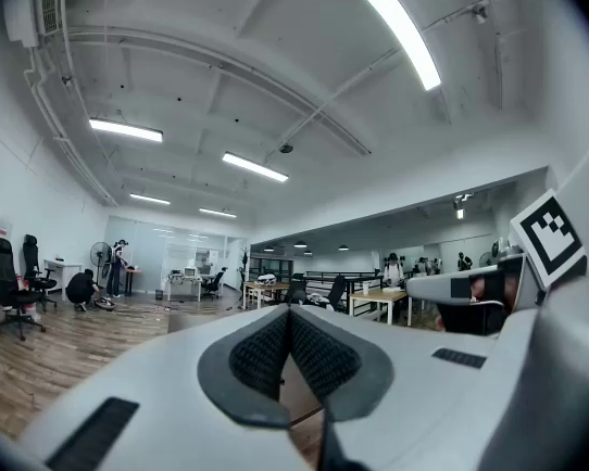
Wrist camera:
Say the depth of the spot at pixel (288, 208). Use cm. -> 456.5 centimeters, roughly.
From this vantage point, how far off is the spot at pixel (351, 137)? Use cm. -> Roughly 236.3 centimeters.
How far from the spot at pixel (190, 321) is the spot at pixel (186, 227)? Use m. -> Somewhere around 4.780 meters.
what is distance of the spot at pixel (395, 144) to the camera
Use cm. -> Its depth is about 236.6 centimeters.
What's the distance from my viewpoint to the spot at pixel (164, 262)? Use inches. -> Looks like 168.1 inches.
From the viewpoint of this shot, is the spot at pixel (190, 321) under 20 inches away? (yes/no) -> No.
